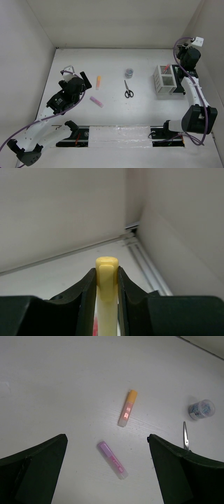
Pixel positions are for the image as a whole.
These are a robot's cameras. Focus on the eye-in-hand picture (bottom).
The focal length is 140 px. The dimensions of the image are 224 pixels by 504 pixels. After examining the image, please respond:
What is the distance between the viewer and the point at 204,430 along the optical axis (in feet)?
1.574

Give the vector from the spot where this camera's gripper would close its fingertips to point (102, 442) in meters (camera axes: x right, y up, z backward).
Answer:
(-0.022, -0.039, -0.228)

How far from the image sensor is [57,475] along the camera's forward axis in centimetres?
12.6

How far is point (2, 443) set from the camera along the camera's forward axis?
32.4cm

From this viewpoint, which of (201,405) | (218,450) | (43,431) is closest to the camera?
(43,431)

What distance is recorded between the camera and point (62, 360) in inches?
15.86

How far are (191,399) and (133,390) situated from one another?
23.3 centimetres

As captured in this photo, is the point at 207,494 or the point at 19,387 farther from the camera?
the point at 19,387

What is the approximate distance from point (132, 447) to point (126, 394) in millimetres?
165

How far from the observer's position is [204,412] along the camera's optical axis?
437mm

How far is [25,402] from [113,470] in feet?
0.977

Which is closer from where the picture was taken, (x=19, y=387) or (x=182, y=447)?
(x=19, y=387)

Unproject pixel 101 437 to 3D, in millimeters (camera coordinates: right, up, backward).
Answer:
(-32, -45, -386)

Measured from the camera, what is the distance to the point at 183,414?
472 millimetres

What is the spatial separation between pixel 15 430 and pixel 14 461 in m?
0.321

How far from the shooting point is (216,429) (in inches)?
19.46

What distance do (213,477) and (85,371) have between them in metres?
0.419

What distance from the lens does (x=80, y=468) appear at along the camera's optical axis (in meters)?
0.356

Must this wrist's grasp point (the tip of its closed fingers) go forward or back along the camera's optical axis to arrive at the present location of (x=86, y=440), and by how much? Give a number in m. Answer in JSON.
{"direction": "forward", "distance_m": 0.225}

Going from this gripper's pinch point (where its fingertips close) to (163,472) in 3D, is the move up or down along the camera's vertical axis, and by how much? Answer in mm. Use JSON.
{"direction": "down", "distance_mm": 24}

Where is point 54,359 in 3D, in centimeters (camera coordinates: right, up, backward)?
(-17.1, 18.3, -39.7)

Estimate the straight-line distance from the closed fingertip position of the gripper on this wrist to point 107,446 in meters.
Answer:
0.229

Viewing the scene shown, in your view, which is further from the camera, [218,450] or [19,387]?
[218,450]

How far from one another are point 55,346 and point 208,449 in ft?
1.957

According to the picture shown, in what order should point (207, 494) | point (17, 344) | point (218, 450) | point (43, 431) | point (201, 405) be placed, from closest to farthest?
point (207, 494) → point (43, 431) → point (17, 344) → point (201, 405) → point (218, 450)

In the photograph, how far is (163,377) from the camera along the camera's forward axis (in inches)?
18.96

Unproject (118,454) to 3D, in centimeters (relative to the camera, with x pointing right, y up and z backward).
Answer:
(1.4, -9.1, -38.9)
